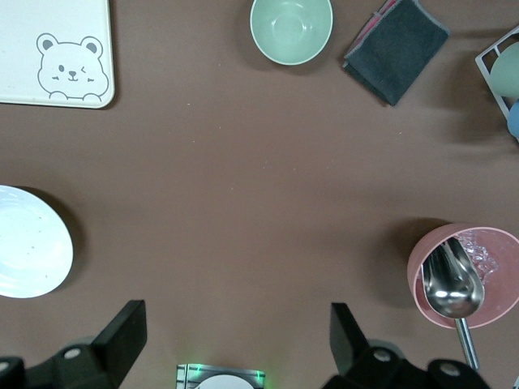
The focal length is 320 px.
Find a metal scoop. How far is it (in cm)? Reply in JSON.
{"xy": [452, 287], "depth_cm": 54.9}
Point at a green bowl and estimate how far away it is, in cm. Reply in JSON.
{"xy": [290, 30], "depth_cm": 49.3}
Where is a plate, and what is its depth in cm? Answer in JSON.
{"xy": [36, 253], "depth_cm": 60.4}
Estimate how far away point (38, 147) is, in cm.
55.2
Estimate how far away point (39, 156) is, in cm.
55.7
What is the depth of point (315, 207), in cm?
58.9
